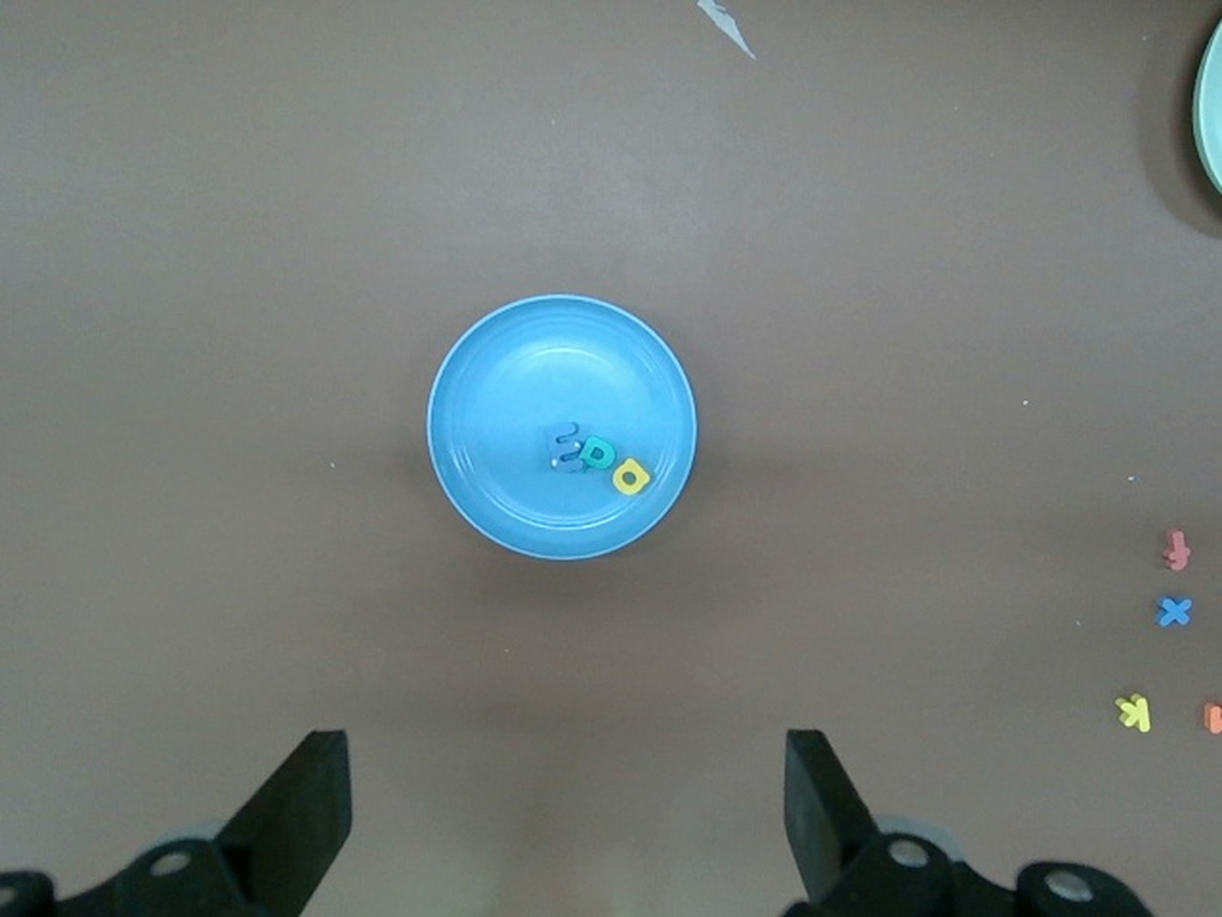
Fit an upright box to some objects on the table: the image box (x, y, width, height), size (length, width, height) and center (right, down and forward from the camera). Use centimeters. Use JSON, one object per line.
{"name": "blue plate", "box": [428, 294, 269, 266], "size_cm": [19.2, 19.1, 1.9], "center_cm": [-3.6, -2.2, 55.7]}

